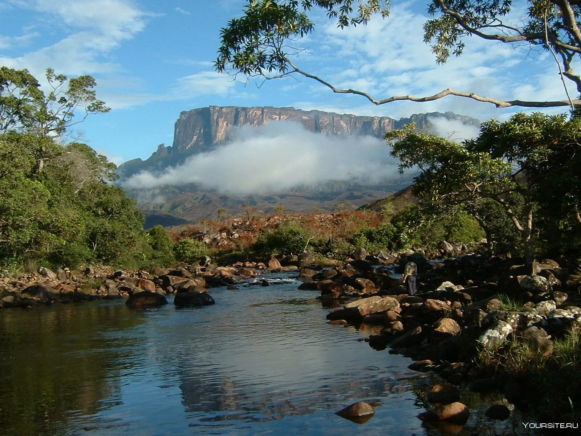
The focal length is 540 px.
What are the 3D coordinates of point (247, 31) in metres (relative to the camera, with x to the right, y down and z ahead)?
(-1.00, -4.28, 12.38)

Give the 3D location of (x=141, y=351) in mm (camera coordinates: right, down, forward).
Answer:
(-3630, 3250, 13094)

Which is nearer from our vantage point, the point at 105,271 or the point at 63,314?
the point at 63,314

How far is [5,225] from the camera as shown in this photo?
945 inches

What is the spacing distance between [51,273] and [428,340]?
2341cm

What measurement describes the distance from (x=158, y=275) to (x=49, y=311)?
1153 cm

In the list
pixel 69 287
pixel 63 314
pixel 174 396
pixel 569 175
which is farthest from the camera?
pixel 69 287

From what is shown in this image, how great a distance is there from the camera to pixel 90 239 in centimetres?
3341

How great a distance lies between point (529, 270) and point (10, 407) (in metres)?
13.1

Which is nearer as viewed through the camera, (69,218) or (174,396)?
(174,396)

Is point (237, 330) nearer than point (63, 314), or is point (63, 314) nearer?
point (237, 330)

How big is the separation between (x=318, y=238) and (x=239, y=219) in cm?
1204

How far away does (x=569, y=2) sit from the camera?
12992mm

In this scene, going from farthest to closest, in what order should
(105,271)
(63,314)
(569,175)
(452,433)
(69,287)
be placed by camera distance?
(105,271), (69,287), (63,314), (569,175), (452,433)

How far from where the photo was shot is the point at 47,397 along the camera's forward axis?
30.9 feet

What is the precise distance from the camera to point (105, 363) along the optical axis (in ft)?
39.4

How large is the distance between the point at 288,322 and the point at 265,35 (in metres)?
8.41

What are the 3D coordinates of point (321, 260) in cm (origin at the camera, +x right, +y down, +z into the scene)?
(221, 308, 3888)

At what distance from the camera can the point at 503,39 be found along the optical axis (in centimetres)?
1220

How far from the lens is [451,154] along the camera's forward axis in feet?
54.3

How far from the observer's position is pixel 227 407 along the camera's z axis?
8.43 meters

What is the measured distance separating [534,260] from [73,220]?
22.2 metres

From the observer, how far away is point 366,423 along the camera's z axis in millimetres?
7438
